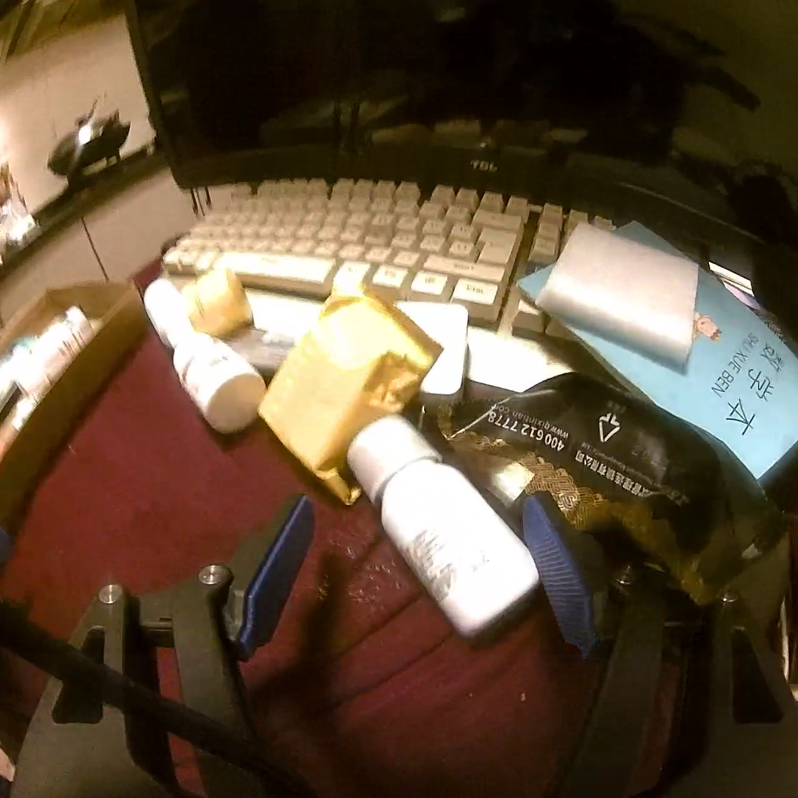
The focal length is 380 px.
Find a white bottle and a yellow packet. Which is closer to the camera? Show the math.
White bottle: pixel (467, 558), depth ≈ 10.2 cm
Yellow packet: pixel (365, 358), depth ≈ 13.8 cm
Depths: 10.2 < 13.8
Closer to the camera: white bottle
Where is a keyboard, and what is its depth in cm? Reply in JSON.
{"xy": [293, 239], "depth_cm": 24.4}
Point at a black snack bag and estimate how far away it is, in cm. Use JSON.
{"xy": [620, 466], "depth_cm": 10.0}
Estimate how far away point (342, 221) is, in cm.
24.7
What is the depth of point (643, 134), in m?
0.160
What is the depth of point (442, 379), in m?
0.161
